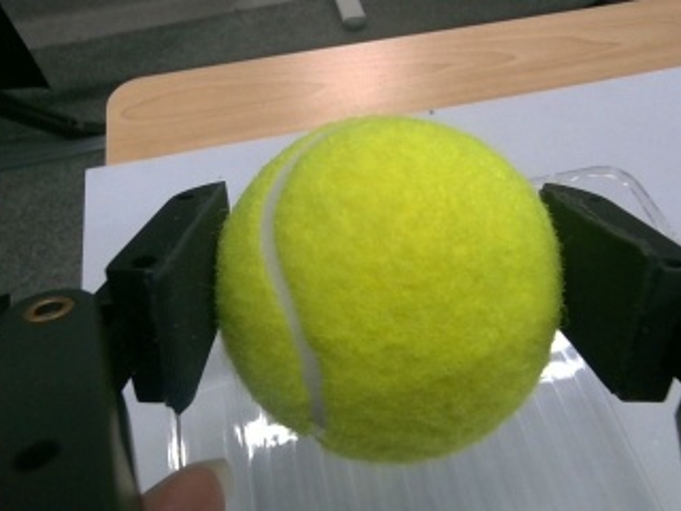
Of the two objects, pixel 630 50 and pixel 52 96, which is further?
pixel 52 96

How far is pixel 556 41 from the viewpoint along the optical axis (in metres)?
0.349

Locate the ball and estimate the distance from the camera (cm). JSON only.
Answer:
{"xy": [386, 288], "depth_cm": 7.7}

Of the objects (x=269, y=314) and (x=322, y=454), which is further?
(x=322, y=454)

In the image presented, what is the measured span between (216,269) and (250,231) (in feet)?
0.049

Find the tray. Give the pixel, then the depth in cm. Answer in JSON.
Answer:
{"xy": [584, 446], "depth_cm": 18.2}

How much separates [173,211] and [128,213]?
0.574 feet

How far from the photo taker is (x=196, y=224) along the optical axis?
0.091m

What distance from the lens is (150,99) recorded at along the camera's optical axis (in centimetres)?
32.5

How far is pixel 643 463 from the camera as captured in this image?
0.582 feet

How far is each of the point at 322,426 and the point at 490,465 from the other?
0.124 m

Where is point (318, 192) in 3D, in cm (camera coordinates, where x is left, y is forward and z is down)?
(0.4, 8.3, -1.1)

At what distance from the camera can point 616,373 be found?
84 mm

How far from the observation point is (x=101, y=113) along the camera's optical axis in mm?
1252

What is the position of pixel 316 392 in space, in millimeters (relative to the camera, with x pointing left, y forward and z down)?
(4, 83, 25)

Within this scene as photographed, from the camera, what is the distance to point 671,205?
0.240 metres

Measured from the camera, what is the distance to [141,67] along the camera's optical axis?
135.2 cm

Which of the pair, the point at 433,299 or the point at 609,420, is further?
the point at 609,420

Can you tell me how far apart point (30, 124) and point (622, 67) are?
1223mm
